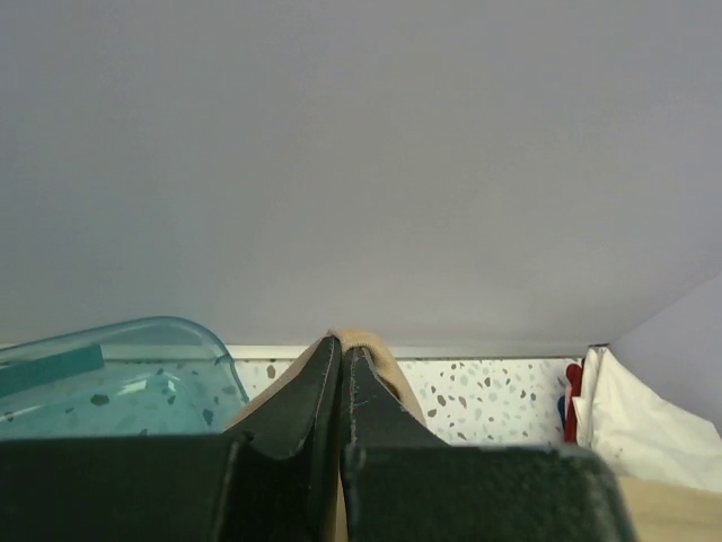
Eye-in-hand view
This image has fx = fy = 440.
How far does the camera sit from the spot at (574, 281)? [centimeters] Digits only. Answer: 71.0
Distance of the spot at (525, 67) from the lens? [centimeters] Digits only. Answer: 37.3
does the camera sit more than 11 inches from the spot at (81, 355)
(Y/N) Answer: Y.
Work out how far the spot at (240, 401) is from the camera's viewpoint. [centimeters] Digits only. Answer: 49.5
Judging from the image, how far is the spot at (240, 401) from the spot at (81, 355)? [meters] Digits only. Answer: 0.178
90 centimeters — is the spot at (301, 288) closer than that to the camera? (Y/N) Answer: Y.
